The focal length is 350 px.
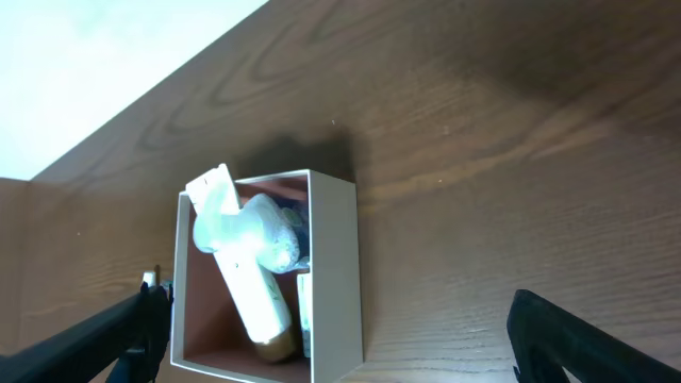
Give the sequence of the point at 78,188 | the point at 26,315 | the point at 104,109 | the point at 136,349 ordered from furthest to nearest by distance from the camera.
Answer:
the point at 26,315, the point at 78,188, the point at 104,109, the point at 136,349

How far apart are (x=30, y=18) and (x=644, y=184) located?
0.747 m

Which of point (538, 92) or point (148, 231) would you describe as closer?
point (538, 92)

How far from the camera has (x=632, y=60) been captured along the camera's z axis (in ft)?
0.891

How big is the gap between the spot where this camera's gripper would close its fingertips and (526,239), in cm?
25.6

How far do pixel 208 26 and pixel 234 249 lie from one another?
40.6 centimetres

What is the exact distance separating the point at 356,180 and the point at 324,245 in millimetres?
102

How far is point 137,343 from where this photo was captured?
8.1 centimetres

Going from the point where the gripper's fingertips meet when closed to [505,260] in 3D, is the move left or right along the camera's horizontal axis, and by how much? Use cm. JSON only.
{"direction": "right", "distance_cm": 14.7}

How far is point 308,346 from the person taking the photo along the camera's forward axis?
14.07 inches

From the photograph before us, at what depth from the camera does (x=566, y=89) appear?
292mm

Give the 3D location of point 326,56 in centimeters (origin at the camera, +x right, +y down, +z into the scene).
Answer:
(-1.4, -16.8, 43.4)

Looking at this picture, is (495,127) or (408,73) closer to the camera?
(495,127)

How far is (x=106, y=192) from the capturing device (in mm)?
670

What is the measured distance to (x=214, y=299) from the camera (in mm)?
425

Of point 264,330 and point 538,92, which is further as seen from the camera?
point 264,330

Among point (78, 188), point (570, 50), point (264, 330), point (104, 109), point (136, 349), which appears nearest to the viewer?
point (136, 349)

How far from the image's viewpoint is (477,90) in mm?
332

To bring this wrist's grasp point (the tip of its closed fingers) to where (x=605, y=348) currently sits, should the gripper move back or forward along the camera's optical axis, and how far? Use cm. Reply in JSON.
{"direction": "back", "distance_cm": 3.1}

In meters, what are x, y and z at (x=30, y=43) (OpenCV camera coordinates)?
(-0.468, -0.224, 0.522)

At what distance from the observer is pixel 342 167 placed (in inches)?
15.72

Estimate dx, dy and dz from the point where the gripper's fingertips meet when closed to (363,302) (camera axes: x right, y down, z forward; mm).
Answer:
(28, 83, 268)

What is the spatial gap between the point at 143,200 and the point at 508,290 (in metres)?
0.577

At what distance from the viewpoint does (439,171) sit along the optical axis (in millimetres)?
340

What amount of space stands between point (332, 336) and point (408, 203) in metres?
0.147

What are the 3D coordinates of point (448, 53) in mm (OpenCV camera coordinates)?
(114, -139, 351)

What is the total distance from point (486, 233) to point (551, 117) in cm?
11.5
